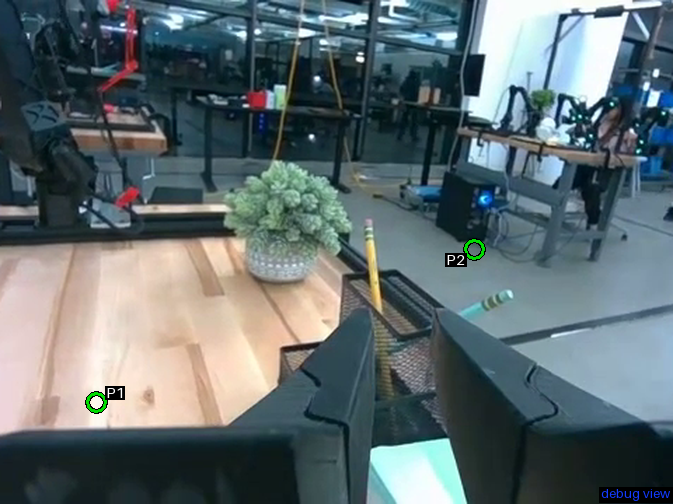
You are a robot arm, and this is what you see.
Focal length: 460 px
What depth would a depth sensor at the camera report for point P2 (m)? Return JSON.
{"value_m": 3.39}

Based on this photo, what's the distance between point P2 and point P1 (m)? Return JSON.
{"value_m": 3.27}

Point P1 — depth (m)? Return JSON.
{"value_m": 0.36}

